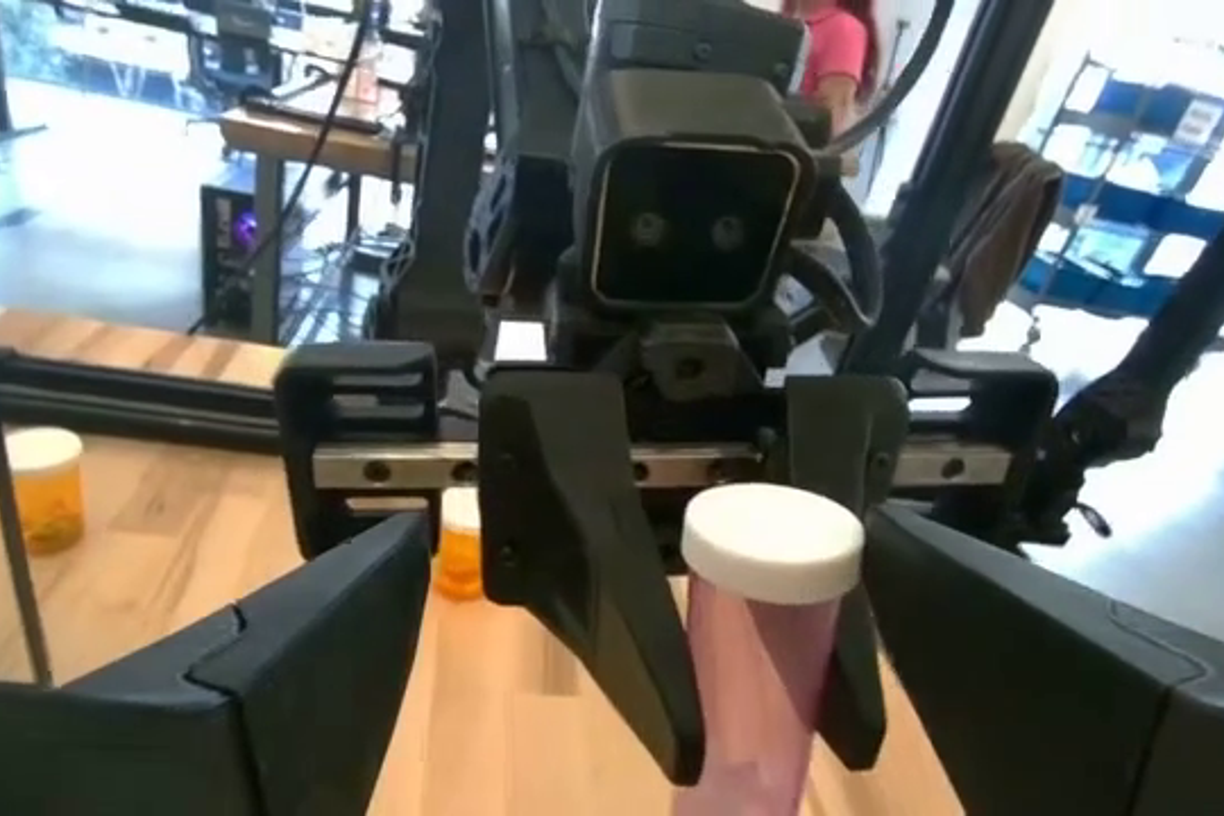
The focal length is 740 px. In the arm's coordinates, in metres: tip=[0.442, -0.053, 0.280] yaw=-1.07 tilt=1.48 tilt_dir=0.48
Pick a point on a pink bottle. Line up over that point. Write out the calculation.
Pink bottle: pixel (774, 540)
Spot straight below the gripper: (613, 644)
Offset right in the picture ≈ 0.016 m
Offset up in the picture ≈ -0.006 m (measured parallel to the ground, though from here the point appears above the landing spot)
Picture right, in the arm's axes = (cos(yaw), sin(yaw)) = (cos(-1.07), sin(-1.07)) = (0.480, -0.877)
Picture up, in the arm's axes = (-sin(yaw), cos(yaw)) = (0.877, 0.480)
Move = offset right × picture right + offset up × picture up = 0.016 × (0.480, -0.877) + (-0.006) × (0.877, 0.480) = (0.002, -0.017) m
Goal = tip + move = (0.442, -0.053) + (0.002, -0.017) = (0.444, -0.070) m
Distance to move = √(0.002² + (-0.017)²) = 0.017 m
Lined up before the move (within 0.02 m)? 0.017 < 0.02, so yes
